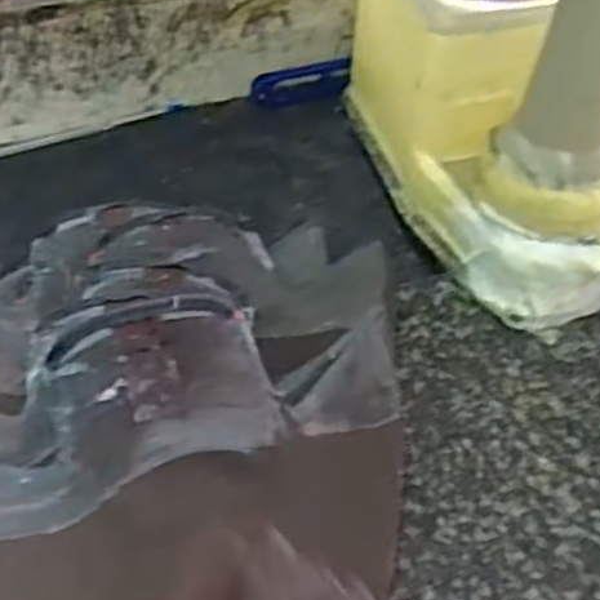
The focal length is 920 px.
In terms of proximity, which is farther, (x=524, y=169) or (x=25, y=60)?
(x=25, y=60)

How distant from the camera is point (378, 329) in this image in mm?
398

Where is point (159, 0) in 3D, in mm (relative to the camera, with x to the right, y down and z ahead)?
(-78, -167, 514)

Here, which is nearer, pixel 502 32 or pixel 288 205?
pixel 502 32

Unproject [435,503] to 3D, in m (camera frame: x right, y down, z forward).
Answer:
(0.060, 0.090, 0.407)

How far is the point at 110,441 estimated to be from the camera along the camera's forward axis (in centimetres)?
36.6

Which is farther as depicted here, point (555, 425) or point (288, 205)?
point (288, 205)

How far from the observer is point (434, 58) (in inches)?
17.82

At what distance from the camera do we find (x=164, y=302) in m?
0.37

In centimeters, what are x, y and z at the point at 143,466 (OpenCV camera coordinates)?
(-6.2, 6.7, 36.7)

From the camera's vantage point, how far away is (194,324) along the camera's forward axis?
0.38m

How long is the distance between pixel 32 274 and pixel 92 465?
126 millimetres

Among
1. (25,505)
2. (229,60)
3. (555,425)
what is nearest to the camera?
(25,505)

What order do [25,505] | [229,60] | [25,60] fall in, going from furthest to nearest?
[229,60]
[25,60]
[25,505]

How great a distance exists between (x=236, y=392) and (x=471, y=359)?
13.4cm

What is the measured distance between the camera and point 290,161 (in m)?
0.55

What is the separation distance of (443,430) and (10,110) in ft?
1.01

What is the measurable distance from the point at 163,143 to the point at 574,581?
1.109ft

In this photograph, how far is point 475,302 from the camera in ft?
1.55

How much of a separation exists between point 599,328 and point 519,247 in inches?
2.66

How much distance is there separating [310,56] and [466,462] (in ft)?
0.95

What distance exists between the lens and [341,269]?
456 mm

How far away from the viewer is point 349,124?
1.889ft
